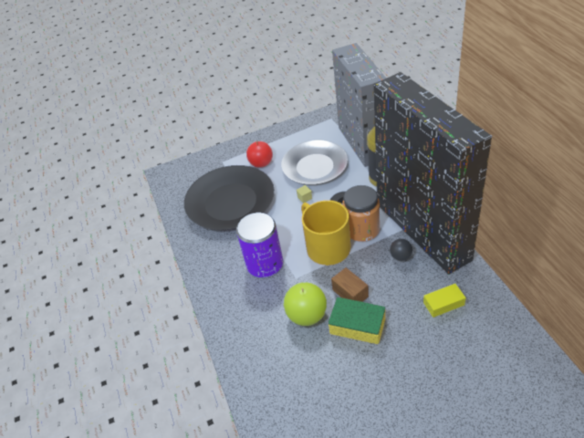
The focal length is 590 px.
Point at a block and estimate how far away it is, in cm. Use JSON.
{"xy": [443, 300], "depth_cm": 103.0}
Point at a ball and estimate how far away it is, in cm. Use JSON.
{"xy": [401, 249], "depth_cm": 110.0}
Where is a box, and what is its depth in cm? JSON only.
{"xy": [430, 170], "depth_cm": 98.4}
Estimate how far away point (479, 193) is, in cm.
97.6
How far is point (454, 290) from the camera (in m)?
1.041
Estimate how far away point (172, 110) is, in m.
3.212
